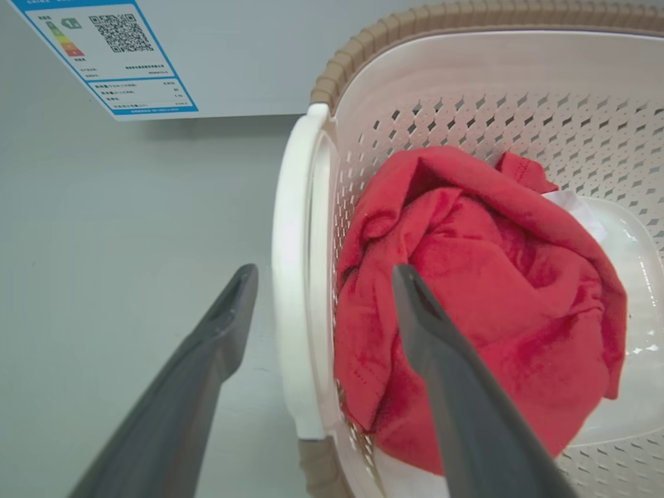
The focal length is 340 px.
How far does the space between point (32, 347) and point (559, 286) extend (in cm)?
34.8

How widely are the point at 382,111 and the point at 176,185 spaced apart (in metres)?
0.208

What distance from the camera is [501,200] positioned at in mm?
157

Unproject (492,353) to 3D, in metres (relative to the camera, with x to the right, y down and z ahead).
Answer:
(0.070, 0.045, 0.146)

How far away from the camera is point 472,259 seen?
0.148 m

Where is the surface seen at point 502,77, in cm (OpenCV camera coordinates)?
(9.1, -9.2, 18.3)

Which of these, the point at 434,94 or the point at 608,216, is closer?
the point at 434,94

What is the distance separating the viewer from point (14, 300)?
26.0 cm

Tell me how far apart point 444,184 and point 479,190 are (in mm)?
16

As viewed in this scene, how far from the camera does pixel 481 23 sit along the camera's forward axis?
0.158m

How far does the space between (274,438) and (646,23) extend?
0.305 meters

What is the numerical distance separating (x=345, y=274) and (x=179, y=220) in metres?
0.194

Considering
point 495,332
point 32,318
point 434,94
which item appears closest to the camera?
point 495,332

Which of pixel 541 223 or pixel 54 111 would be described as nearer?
pixel 541 223

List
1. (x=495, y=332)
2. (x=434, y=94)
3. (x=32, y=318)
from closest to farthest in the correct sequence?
(x=495, y=332) → (x=434, y=94) → (x=32, y=318)

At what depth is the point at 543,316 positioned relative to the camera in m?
0.141

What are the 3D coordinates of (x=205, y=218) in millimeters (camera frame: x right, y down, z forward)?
(-110, -26, 293)

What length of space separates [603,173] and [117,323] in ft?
1.255

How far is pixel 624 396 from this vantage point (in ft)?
0.744

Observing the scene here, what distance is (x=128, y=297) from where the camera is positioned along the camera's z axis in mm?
268

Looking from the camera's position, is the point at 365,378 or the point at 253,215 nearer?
the point at 365,378

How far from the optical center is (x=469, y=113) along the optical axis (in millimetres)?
202

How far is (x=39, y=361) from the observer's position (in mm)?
238
